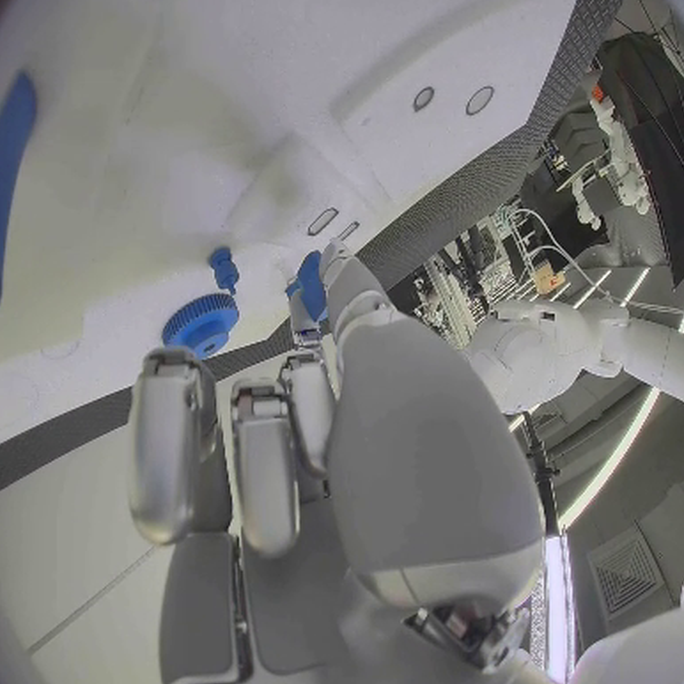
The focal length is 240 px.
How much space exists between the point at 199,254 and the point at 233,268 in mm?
21

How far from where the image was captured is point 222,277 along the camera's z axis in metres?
0.129

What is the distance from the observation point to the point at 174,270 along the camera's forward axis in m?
0.113

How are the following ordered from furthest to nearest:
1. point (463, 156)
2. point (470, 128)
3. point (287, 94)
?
point (463, 156) → point (470, 128) → point (287, 94)

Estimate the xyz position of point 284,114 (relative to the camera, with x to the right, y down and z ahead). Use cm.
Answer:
(-2.5, -7.3, 7.9)

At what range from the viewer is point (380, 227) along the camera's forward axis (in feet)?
0.775

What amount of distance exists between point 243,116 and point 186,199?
1.47 inches

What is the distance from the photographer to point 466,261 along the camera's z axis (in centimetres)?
69.8

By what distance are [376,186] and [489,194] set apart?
33.4cm

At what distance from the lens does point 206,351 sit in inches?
6.98

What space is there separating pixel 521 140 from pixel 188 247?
356 millimetres

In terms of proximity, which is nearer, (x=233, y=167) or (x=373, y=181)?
(x=233, y=167)

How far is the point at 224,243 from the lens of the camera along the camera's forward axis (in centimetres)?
12.6

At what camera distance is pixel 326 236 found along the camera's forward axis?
0.595 ft

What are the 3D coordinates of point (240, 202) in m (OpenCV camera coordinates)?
(-0.052, -0.056, 0.107)

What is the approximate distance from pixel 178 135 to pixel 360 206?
5.32 inches

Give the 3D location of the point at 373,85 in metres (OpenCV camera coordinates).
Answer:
(0.011, -0.091, 0.083)

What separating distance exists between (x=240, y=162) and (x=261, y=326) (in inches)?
8.69

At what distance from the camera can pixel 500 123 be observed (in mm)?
143

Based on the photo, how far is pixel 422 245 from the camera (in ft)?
1.408

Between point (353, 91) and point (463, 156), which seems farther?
point (463, 156)

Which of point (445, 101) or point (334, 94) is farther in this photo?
point (445, 101)

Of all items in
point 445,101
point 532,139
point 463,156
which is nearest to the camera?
point 445,101
